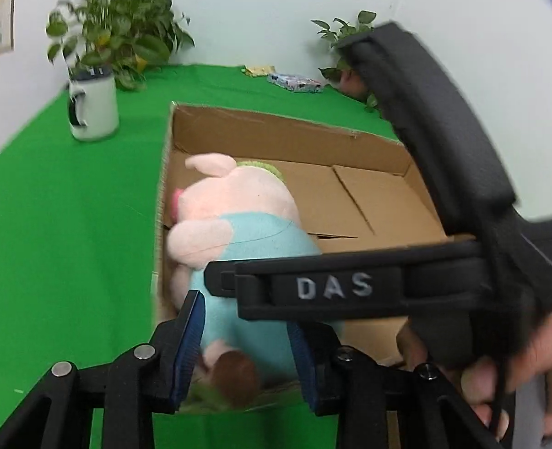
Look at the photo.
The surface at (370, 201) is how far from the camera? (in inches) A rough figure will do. 16 in.
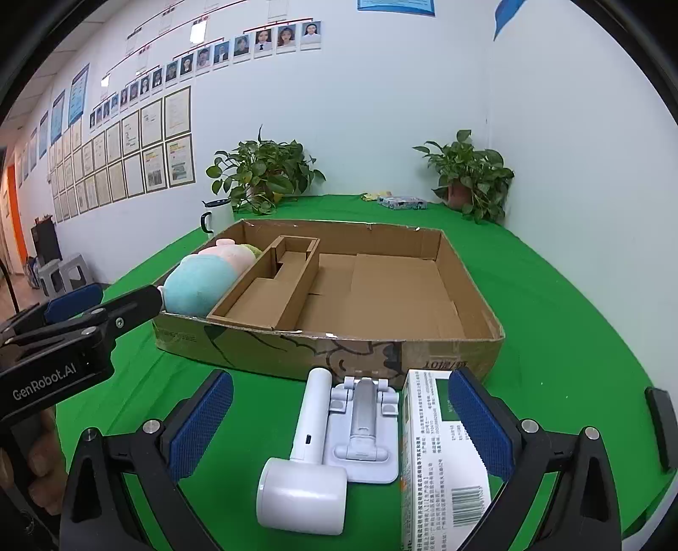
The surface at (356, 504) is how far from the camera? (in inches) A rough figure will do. 6 in.
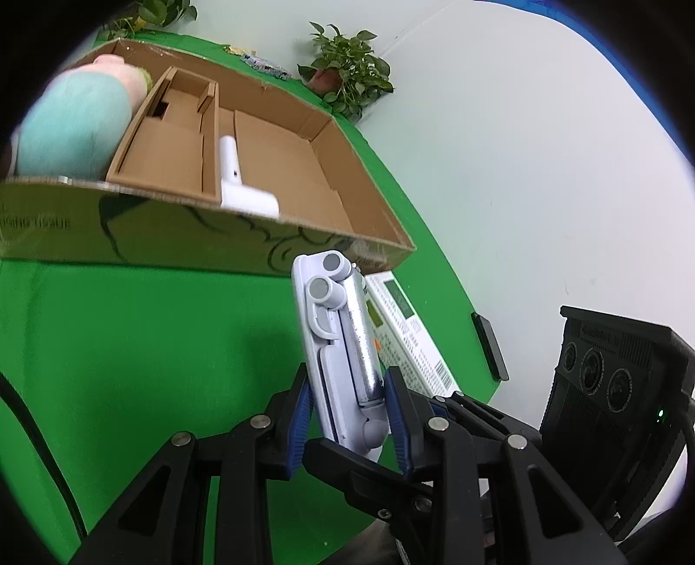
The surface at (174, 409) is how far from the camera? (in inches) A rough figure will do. 5 in.
